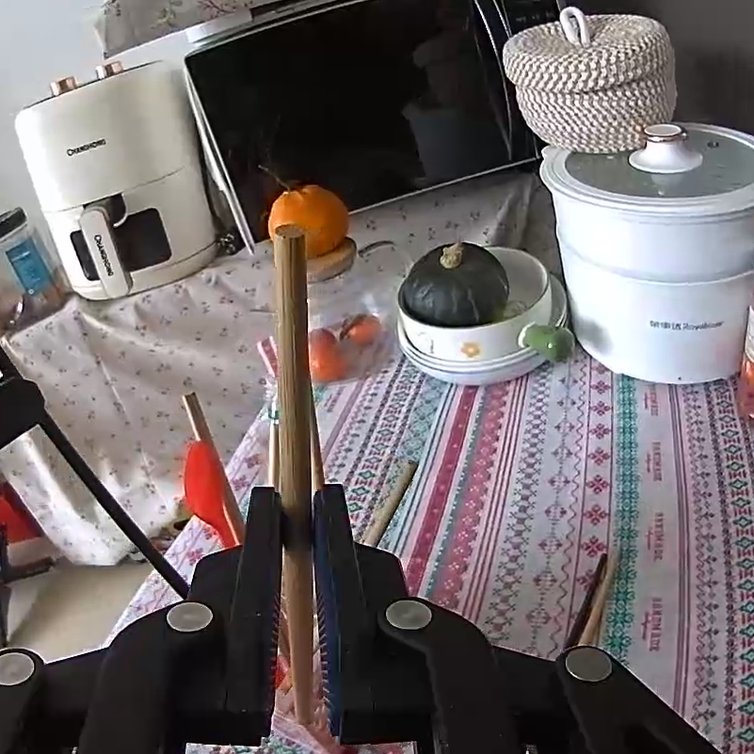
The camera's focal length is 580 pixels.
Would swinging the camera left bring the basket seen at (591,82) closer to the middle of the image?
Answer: no
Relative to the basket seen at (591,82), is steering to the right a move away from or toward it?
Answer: toward
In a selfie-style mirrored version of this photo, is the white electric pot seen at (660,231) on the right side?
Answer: no
